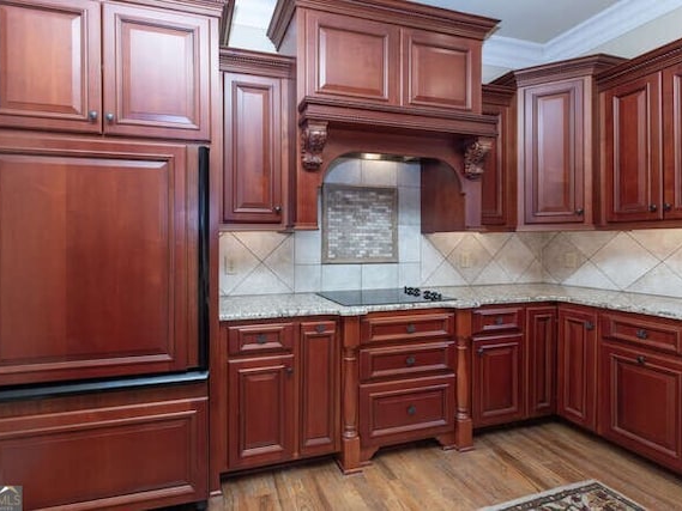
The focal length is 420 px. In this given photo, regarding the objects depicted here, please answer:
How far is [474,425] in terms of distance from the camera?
2.63 metres

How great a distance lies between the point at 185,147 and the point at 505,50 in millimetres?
2785

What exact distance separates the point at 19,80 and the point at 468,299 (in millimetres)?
2429

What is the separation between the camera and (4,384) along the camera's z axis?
1593mm

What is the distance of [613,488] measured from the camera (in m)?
2.16

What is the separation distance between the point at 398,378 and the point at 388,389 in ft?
0.27

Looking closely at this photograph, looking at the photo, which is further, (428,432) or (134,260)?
(428,432)

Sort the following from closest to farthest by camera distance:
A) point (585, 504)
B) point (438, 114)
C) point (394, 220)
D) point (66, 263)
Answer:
point (66, 263) → point (585, 504) → point (438, 114) → point (394, 220)

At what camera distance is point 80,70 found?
65.8 inches

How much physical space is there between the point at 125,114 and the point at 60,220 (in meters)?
0.51

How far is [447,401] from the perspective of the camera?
2.51m

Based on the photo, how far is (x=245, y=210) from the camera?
2305mm

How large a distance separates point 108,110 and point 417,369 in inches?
79.4

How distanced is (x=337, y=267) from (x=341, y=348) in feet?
2.45

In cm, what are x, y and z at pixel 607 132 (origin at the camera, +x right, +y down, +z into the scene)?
(169, -79, 272)

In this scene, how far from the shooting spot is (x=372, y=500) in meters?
2.05

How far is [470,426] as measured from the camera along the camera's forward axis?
8.38ft

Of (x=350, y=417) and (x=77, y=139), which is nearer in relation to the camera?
(x=77, y=139)

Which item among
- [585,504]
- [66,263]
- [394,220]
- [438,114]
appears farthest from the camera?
[394,220]

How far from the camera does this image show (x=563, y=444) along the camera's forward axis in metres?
2.65

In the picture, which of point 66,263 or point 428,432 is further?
point 428,432

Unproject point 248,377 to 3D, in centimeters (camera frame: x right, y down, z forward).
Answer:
(-47, 62, 212)

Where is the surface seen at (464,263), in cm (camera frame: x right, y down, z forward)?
(95, 7, 327)
